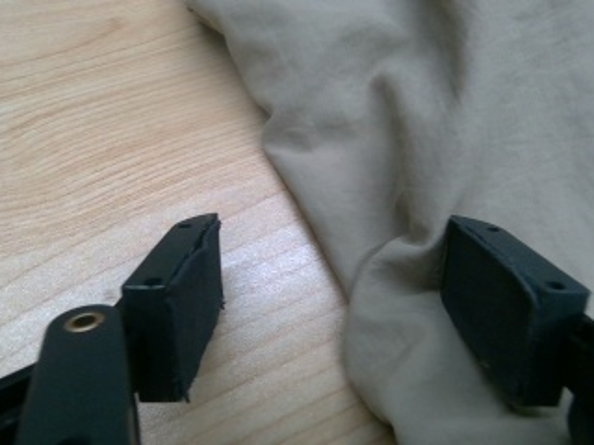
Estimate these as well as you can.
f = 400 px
1. distance camera the spot at 206,112
No need to be exact.
140 millimetres.
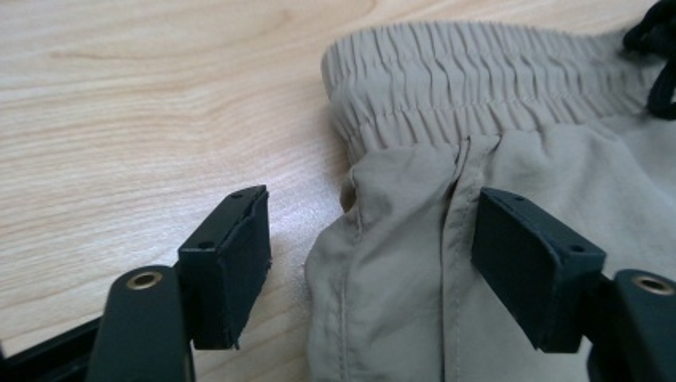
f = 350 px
2. distance camera the spot at 93,50
No need to be exact.
141 millimetres.
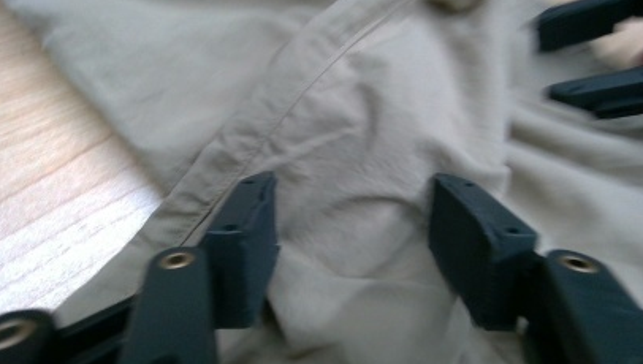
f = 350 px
3. distance camera the spot at 154,168
No need to be exact.
100 millimetres.
